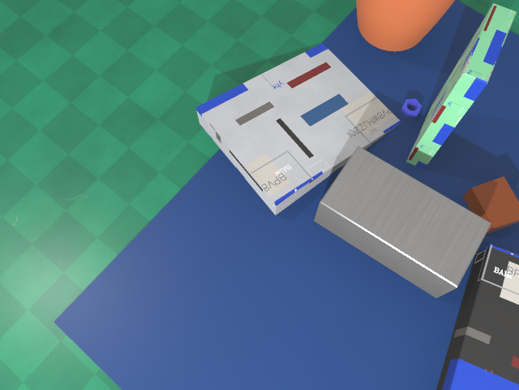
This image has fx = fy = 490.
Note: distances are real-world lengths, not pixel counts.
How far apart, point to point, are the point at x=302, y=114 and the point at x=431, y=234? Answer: 5 inches
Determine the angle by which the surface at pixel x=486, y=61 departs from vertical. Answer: 90°
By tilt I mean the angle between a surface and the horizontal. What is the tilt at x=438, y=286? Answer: 90°
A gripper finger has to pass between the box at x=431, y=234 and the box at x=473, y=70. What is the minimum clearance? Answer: 1 inch
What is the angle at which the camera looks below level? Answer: 68°
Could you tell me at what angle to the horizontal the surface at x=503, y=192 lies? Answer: 0°
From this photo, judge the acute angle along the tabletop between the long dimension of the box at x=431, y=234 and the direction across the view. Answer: 34°
